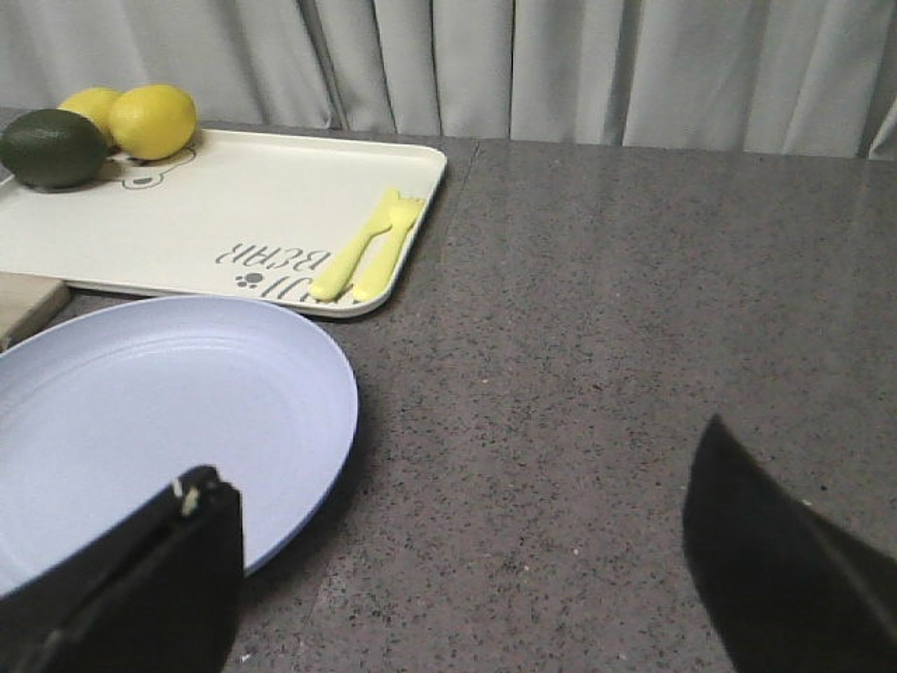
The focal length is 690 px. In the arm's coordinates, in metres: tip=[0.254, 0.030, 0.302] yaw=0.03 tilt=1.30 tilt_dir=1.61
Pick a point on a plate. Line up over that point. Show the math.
Plate: pixel (132, 393)
Going straight down, the gripper lands: below the image
Error right in the image ≈ -0.198 m
Error up in the image ≈ 0.232 m
Image right, in the arm's axes = (cos(yaw), sin(yaw)) = (cos(0.03), sin(0.03)) = (1.000, 0.030)
Image up, in the arm's axes = (-sin(yaw), cos(yaw)) = (-0.030, 1.000)
Move = error right * image right + error up * image up = -0.198 * (1.000, 0.030) + 0.232 * (-0.030, 1.000) = (-0.205, 0.226) m
Goal = tip + move = (0.254, 0.030) + (-0.205, 0.226) = (0.049, 0.256) m
Length of the move = sqrt((-0.205)^2 + 0.226^2) = 0.305 m
Lined up to begin with (within 0.02 m)? 0.305 >= 0.02, so no
